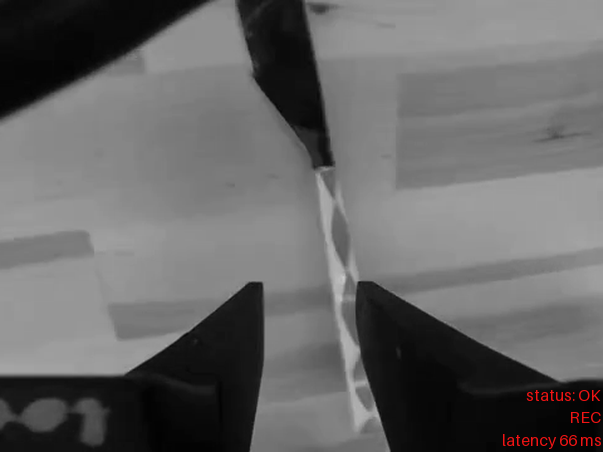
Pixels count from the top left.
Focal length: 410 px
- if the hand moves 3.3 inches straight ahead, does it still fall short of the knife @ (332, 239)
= nope
